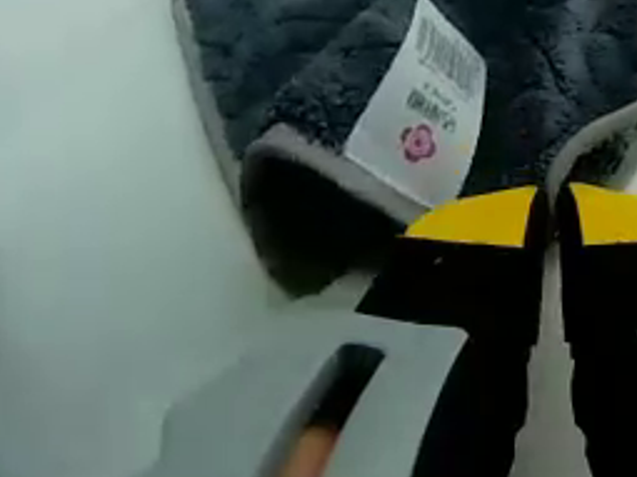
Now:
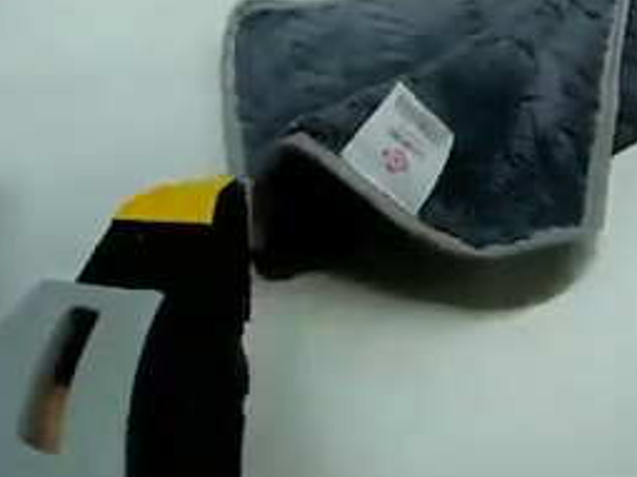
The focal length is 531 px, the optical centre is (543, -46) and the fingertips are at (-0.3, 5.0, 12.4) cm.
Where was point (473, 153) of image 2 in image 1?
[506, 85]
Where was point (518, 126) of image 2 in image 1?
[562, 35]
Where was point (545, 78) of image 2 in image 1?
out of view
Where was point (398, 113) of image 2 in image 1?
[420, 62]
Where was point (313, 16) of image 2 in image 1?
out of view
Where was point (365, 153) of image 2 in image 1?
[378, 142]
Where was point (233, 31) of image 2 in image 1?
out of view
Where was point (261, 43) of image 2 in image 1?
out of view
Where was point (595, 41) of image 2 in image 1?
out of view
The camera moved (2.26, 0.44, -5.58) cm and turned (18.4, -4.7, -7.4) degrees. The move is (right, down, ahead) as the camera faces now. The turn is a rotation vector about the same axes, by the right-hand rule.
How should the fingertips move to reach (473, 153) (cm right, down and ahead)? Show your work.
Same point in image 1: (506, 85)
Lens distortion: too large to triangulate
Estimated depth: about 19.1 cm
Right of the camera: about -2.7 cm
Down from the camera: about 7.6 cm
From the fingertips = (right, down, depth) - fingertips = (-2.7, 7.6, 19.1) - (-0.3, 5.0, 12.4) = (-2.4, 2.6, 6.7) cm
Between the fingers? no
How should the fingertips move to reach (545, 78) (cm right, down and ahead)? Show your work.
Same point in image 1: out of view, so can't triangulate
Estimated depth: about 24.1 cm
Right of the camera: about 0.1 cm
Down from the camera: about 5.8 cm
From the fingertips = (right, down, depth) - fingertips = (0.1, 5.8, 24.1) - (-0.3, 5.0, 12.4) = (0.4, 0.8, 11.7) cm
Between the fingers? no
